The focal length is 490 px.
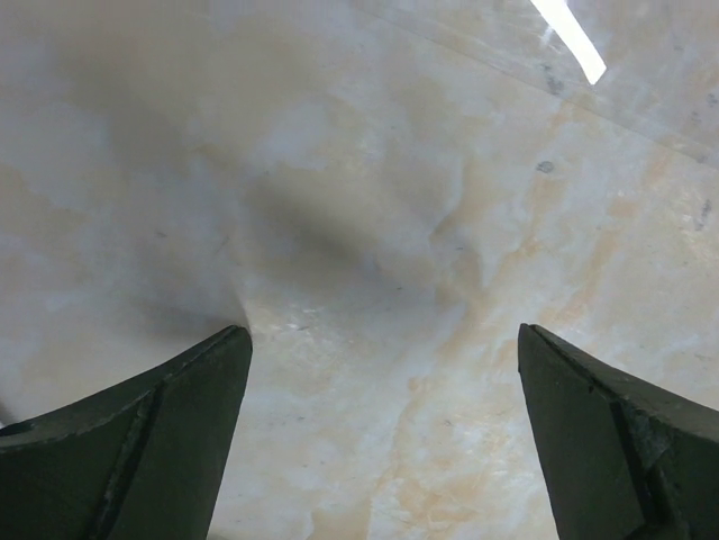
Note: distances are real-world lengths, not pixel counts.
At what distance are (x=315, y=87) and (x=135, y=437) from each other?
0.302 ft

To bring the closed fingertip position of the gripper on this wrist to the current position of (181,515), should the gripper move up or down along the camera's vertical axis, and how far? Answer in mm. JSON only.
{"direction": "down", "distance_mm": 31}

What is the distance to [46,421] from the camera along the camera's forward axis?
79mm

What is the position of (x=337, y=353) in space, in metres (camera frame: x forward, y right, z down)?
(0.166, -0.007, 0.028)

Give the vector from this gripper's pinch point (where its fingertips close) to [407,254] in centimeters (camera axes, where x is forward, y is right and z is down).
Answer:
(0.5, 0.9, -2.4)

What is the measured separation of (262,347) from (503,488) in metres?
0.132

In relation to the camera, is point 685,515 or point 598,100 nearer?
point 685,515

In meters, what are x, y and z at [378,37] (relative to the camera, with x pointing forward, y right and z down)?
(0.125, 0.005, -0.060)

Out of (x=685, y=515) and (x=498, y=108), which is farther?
(x=498, y=108)

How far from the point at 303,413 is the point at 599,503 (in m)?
0.107

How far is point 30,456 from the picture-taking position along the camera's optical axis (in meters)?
0.058

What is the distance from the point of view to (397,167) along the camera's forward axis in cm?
14.1

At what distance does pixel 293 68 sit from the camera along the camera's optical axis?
0.409 ft

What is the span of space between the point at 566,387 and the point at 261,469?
0.122m

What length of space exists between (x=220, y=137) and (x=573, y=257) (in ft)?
0.396

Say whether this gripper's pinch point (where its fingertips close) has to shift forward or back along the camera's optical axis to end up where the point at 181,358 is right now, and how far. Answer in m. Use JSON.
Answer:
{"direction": "back", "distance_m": 0.035}

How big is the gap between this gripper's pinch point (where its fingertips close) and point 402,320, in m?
0.017

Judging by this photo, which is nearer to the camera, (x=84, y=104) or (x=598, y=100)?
(x=84, y=104)

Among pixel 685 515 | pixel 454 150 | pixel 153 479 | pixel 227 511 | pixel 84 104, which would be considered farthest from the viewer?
pixel 227 511

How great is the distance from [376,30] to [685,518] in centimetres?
12.0

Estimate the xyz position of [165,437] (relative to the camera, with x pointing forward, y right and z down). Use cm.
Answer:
(9.3, -3.7, 3.2)

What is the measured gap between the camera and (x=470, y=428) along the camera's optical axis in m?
0.193

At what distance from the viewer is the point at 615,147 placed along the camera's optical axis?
150 millimetres

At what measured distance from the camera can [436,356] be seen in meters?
0.174

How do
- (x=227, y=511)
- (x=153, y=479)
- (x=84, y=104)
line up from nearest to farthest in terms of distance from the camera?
(x=153, y=479), (x=84, y=104), (x=227, y=511)

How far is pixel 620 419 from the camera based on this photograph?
8.2cm

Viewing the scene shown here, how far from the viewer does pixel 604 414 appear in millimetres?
88
